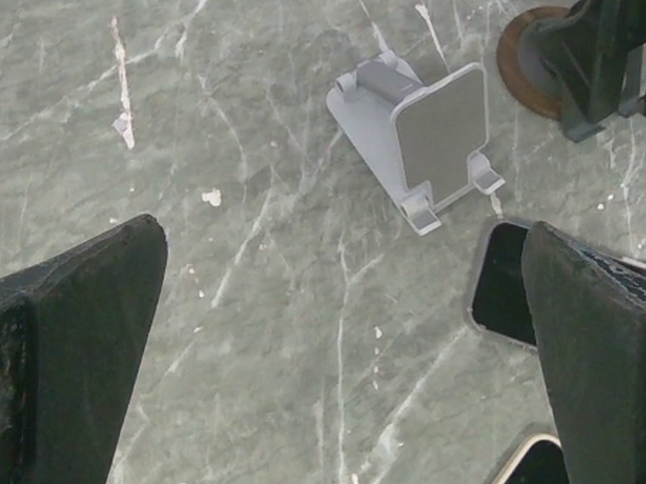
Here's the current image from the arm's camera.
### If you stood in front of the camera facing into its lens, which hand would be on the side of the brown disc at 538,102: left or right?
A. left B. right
A. left

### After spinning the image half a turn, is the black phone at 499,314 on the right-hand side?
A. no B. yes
A. no

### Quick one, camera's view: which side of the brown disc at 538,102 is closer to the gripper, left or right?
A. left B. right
A. left

